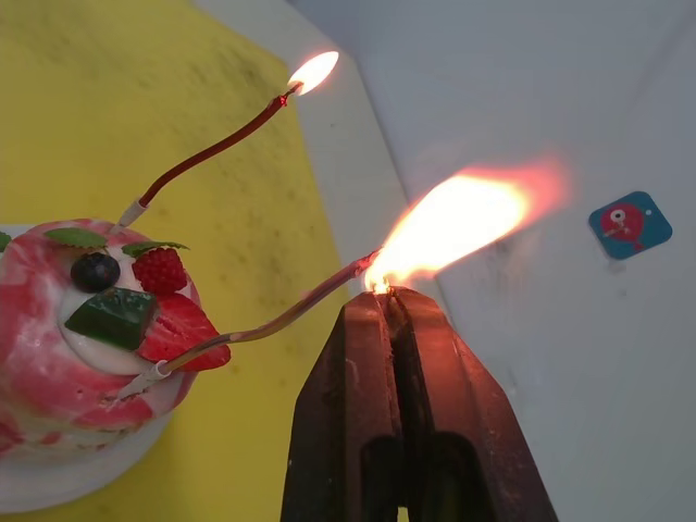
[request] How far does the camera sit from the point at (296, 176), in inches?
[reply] 18.0 inches
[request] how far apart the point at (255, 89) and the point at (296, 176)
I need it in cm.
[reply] 10.7 centimeters
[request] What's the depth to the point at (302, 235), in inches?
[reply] 16.4 inches
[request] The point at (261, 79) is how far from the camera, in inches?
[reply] 19.0 inches
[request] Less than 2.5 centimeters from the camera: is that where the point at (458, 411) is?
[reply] no
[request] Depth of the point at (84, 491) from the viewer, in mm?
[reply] 178 millimeters
